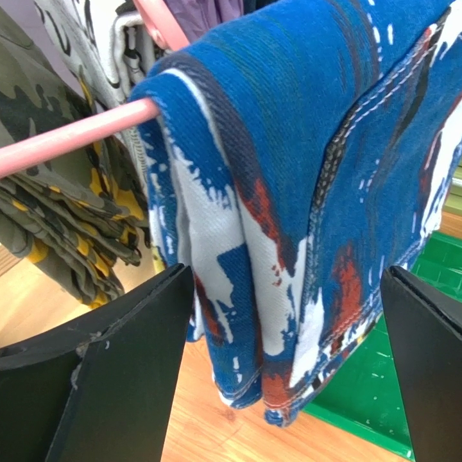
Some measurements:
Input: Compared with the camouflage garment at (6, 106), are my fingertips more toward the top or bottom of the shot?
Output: The fingertips are closer to the bottom edge than the camouflage garment at (6, 106).
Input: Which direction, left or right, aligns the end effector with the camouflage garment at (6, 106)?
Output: left
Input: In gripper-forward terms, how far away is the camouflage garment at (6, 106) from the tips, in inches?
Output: Looks like 6.4 in.
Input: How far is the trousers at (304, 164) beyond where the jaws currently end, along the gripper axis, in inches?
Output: About 0.2 in, forward only.
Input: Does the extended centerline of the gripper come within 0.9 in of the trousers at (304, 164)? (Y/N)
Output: N.
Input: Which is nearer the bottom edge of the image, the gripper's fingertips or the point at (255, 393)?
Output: The point at (255, 393) is nearer the bottom of the image than the gripper's fingertips.
